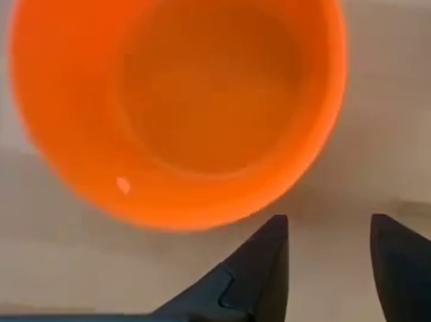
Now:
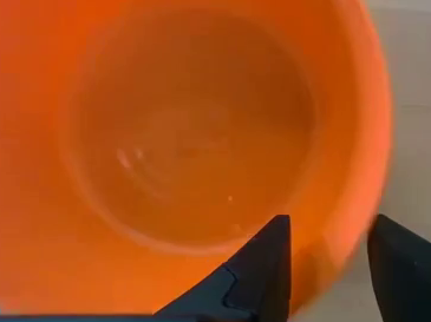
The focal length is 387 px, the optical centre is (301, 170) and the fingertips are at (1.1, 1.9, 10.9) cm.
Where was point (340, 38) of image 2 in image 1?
[323, 17]
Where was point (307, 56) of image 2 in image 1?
[303, 34]
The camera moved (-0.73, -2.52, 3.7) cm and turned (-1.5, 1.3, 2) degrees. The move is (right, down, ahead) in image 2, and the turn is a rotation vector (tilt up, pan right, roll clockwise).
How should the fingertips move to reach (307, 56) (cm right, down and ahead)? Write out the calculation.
In image 1: (303, 34)
Lens distortion: small
With the camera's turn undone = (303, 34) rotated by (1.5, -1.3, -2) degrees = (289, 23)
Disparity in y = 23 - 56 = -33 px
Pixels from centre = 23 - 170 = -147 px
Depth = (focal length × move down - pixels from centre × move ahead) / disparity = (387 × (-2.52) - (-147) × 3.7) / (-33) = (-975.24 - (-543.9)) / (-33) = -431.34 / (-33) = 13.1 cm
Right of the camera = (x - centre x) × depth / focal length = (307 - 301) × 13.1 / 387 = 0.2 cm
Down from the camera = (y - centre y) × depth / focal length = (56 - 170) × 13.1 / 387 = -3.9 cm
Offset = (right, down, depth) - fingertips = (0.2, -3.9, 13.1) - (1.1, 1.9, 10.9) = (-0.9, -5.8, 2.2) cm
Is that point where the fingertips would close? no
